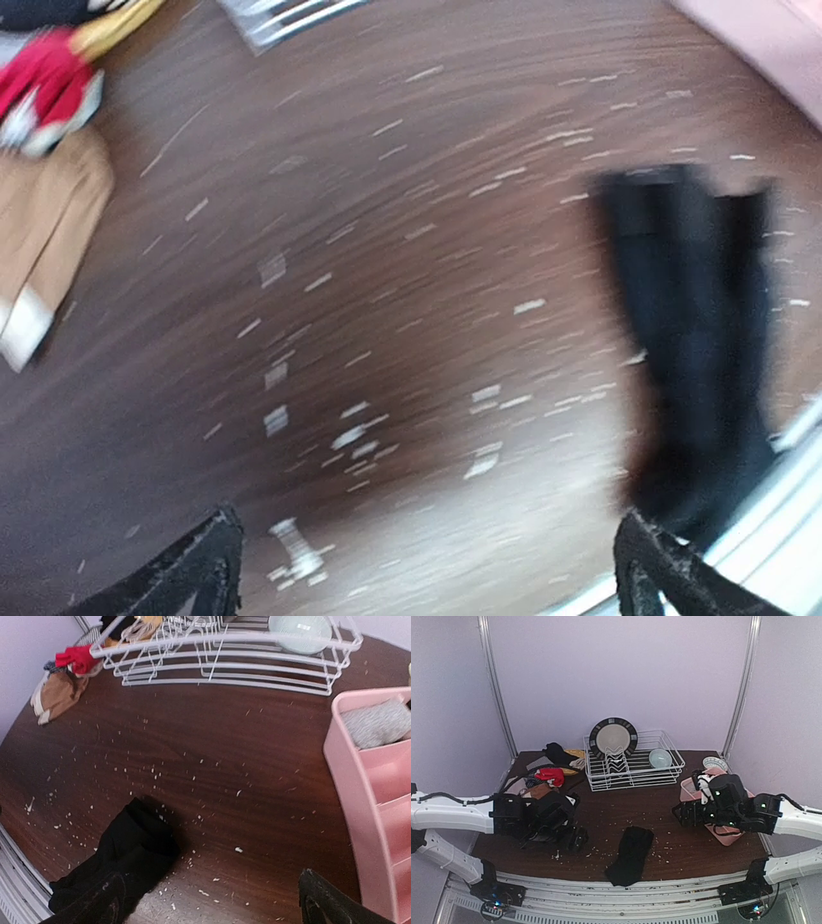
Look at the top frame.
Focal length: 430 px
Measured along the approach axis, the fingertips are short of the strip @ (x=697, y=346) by 13.2cm.
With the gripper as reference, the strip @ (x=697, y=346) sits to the right.
